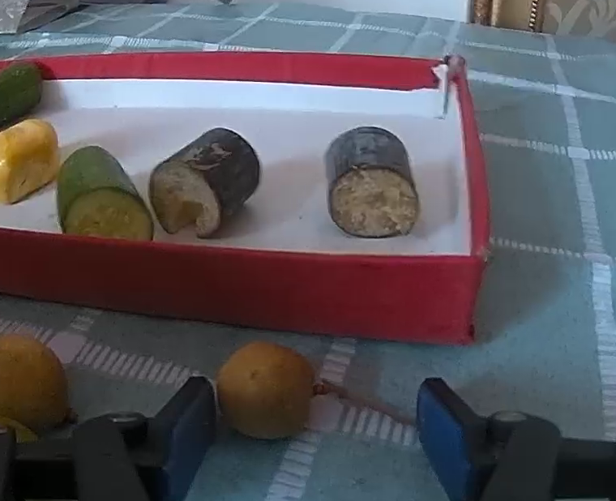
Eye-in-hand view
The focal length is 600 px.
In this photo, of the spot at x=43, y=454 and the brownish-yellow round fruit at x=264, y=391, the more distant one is the brownish-yellow round fruit at x=264, y=391.
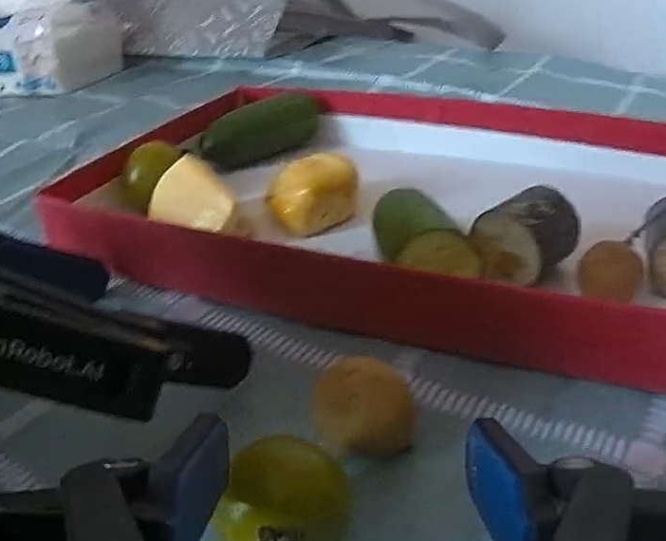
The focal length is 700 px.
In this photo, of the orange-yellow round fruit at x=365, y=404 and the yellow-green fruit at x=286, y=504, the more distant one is the orange-yellow round fruit.
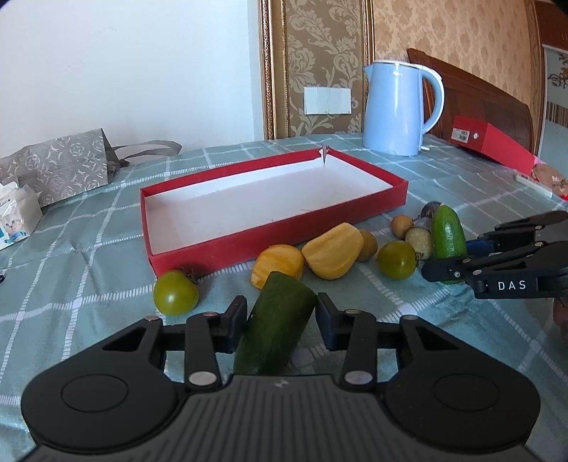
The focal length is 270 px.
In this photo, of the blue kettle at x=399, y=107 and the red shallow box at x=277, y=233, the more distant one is the blue kettle.
